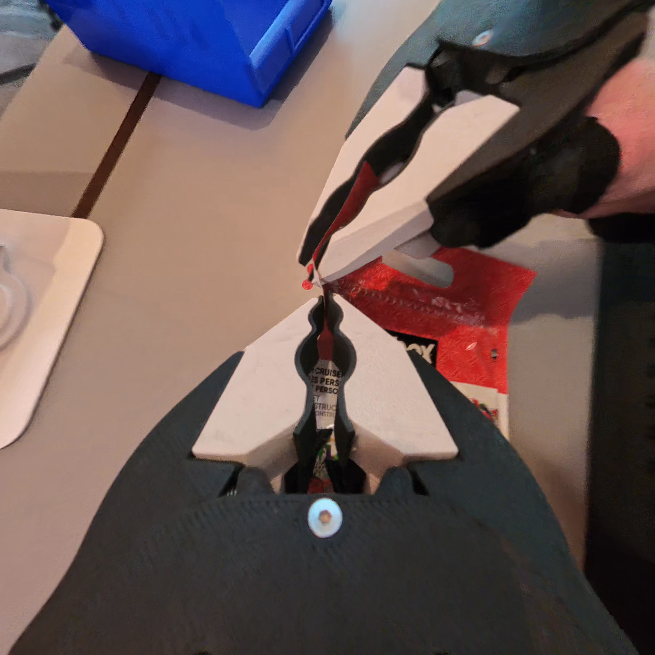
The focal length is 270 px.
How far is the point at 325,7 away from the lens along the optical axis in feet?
1.063

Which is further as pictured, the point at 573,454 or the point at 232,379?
the point at 573,454

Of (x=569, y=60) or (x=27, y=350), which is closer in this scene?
(x=569, y=60)

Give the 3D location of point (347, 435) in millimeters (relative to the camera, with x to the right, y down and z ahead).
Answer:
(5, 28, 70)

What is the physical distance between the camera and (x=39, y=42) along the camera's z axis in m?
1.884

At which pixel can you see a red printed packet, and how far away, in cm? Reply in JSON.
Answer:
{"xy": [461, 319], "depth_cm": 22.5}

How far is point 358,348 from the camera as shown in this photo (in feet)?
0.317

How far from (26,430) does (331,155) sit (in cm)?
38.5

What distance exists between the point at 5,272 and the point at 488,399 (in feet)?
1.522

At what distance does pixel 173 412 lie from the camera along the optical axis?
7.3cm

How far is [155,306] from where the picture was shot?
0.262m

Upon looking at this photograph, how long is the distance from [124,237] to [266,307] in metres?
0.172

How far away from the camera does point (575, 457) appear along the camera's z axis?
209 millimetres

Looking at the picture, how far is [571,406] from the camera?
8.58 inches

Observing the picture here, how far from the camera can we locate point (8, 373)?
0.250 meters

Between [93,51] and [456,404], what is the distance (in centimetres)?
57.8

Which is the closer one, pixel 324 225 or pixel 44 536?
pixel 324 225

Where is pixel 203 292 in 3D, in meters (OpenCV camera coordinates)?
(-0.118, -0.033, 0.262)

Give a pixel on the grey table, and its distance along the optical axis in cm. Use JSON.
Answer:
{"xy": [194, 230], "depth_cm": 28.0}
